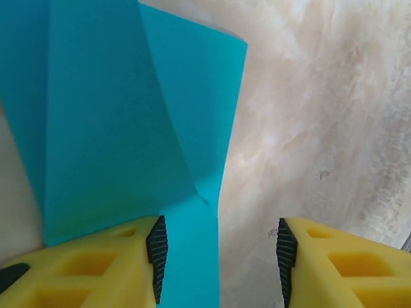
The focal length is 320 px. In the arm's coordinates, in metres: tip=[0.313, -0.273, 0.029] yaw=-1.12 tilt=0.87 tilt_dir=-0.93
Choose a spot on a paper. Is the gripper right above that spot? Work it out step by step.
Paper: at (102, 79)
Spot straight below the gripper: (188, 213)
Offset right in the picture: about -0.024 m
Offset up in the picture: about 0.046 m
Picture right, in the arm's axes = (cos(yaw), sin(yaw)) = (cos(-1.12), sin(-1.12)) = (0.436, -0.900)
Picture up, in the arm's axes = (-sin(yaw), cos(yaw)) = (0.900, 0.436)
Move = offset right * picture right + offset up * picture up = -0.024 * (0.436, -0.900) + 0.046 * (0.900, 0.436) = (0.031, 0.042) m
Target = tip + move = (0.313, -0.273) + (0.031, 0.042) = (0.344, -0.231) m
Length of the move = sqrt(0.031^2 + 0.042^2) = 0.052 m
Lined up (within 0.02 m)? 0.052 >= 0.02, so no
